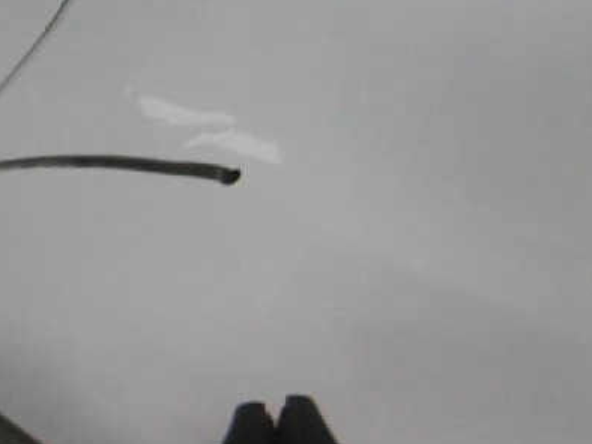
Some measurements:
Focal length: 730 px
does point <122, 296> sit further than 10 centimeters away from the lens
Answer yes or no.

yes

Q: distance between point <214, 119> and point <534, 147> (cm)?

8.0 centimeters

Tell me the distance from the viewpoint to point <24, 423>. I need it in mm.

216 millimeters

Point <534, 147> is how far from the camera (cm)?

15.9 centimeters

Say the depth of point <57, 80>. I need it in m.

0.215 meters

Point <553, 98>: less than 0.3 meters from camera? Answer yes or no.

yes

